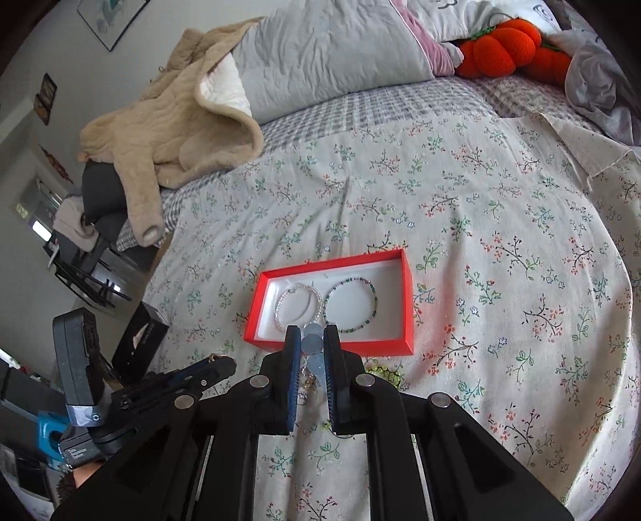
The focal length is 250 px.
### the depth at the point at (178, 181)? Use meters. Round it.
0.85 meters

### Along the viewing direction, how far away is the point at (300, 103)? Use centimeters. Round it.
65 centimeters

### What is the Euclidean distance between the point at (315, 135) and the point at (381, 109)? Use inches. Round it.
7 inches

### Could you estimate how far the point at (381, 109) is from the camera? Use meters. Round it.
0.47 meters

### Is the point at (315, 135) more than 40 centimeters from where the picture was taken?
Yes

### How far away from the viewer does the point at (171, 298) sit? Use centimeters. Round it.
49 centimeters

